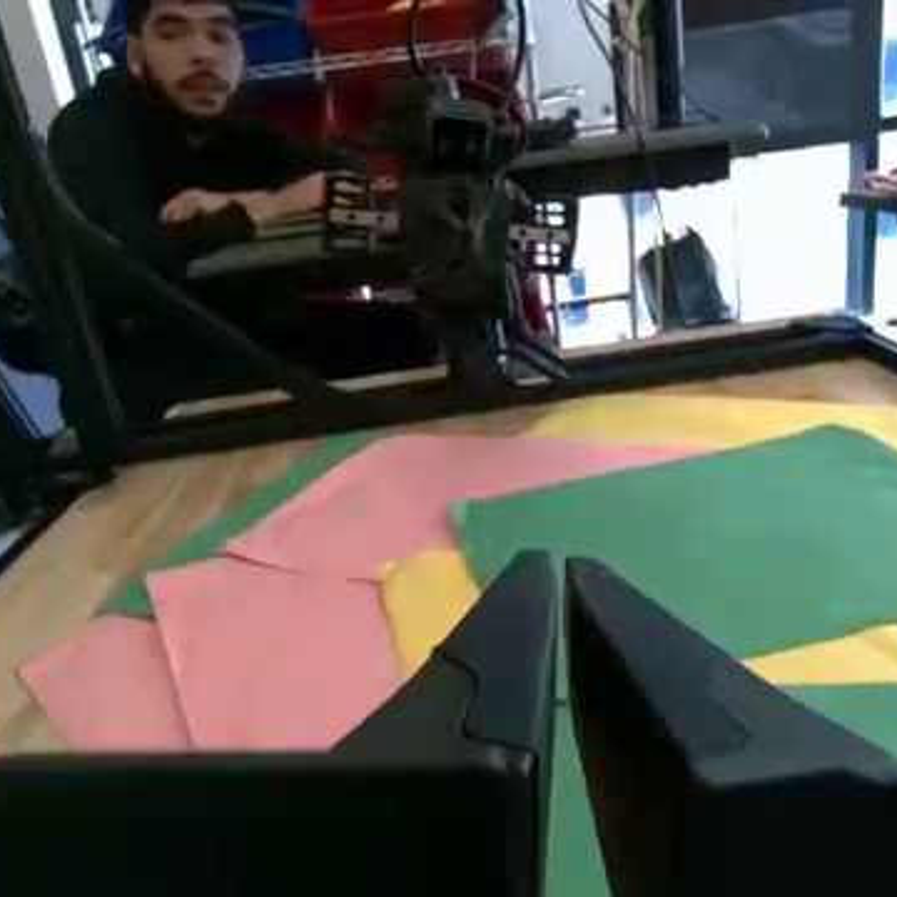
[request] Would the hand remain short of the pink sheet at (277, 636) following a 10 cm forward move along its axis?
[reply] yes
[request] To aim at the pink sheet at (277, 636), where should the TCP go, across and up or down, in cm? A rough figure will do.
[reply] left 13 cm, then down 19 cm
